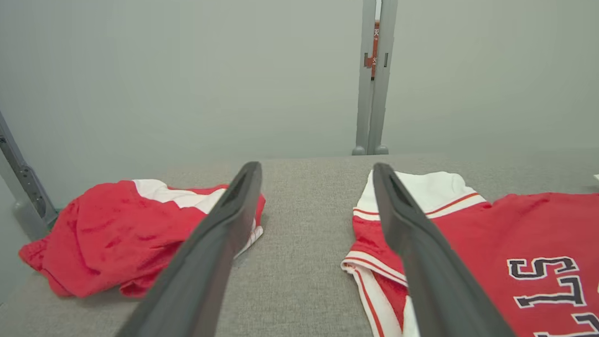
Input: Checking: how far is the spot at pixel 177,0 from the spot at pixel 93,99 (cm)? Use a full sentence.
Output: The actual distance between the spot at pixel 177,0 and the spot at pixel 93,99 is close to 35.0 cm.
Input: How far is it from the spot at pixel 238,10 over to the spot at pixel 386,87 (cm)? Use a full sentence.
Output: Measured point to point, the spot at pixel 238,10 and the spot at pixel 386,87 are 41.7 cm apart.
Input: What's the range from the camera to the spot at pixel 106,202 (cm)? Use a full sentence.
Output: The spot at pixel 106,202 has a depth from the camera of 31.7 cm.
Input: Judging from the image, how far is the spot at pixel 106,202 from the spot at pixel 235,285 (cm)? Use a full sentence.
Output: Measured in 3D, the distance from the spot at pixel 106,202 to the spot at pixel 235,285 is 18.9 cm.
Input: What is the depth value of the spot at pixel 177,0 (cm)? Use a full sentence.
Output: Along the camera's viewing axis, the spot at pixel 177,0 is 60.4 cm out.
